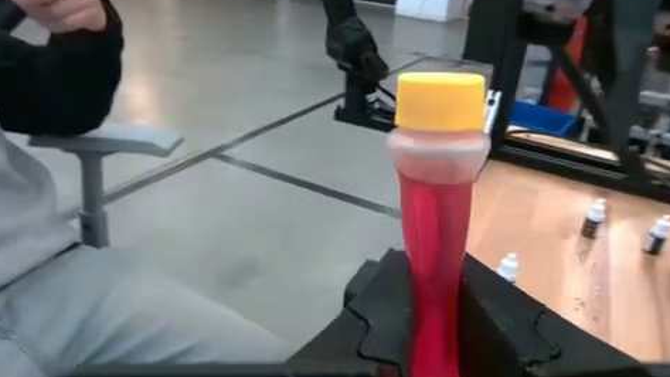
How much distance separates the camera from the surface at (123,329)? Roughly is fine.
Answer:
around 0.67 m
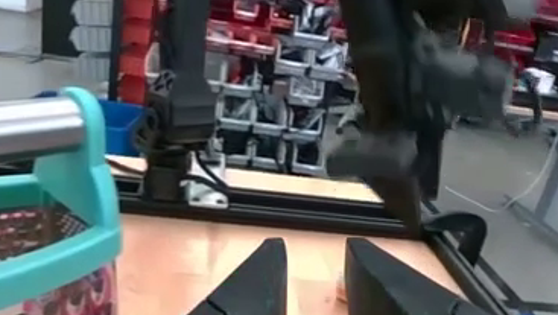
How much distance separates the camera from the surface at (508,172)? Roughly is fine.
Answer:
around 3.80 m
